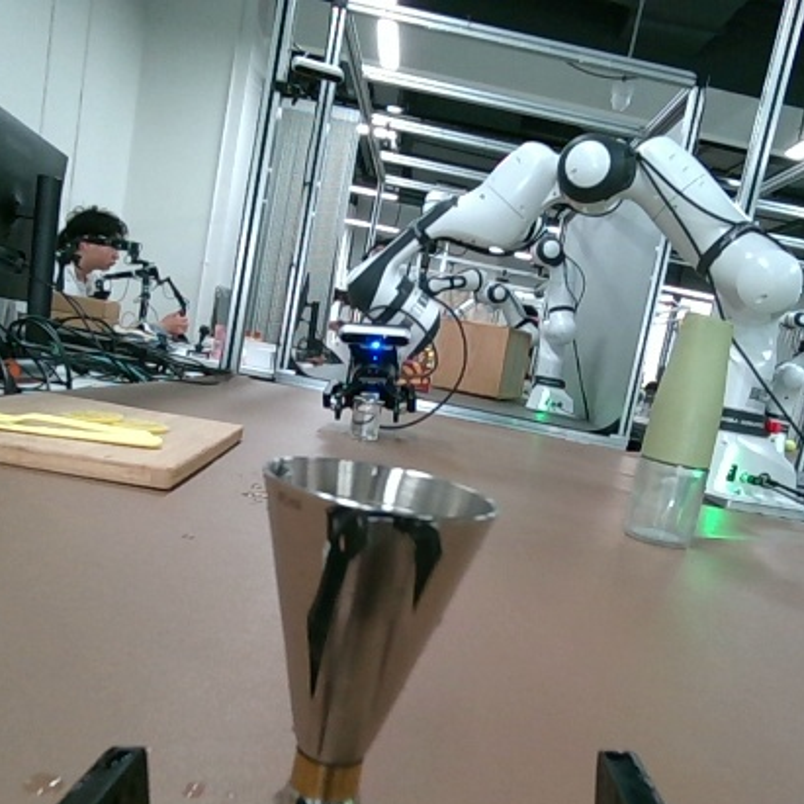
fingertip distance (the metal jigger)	0.058 metres
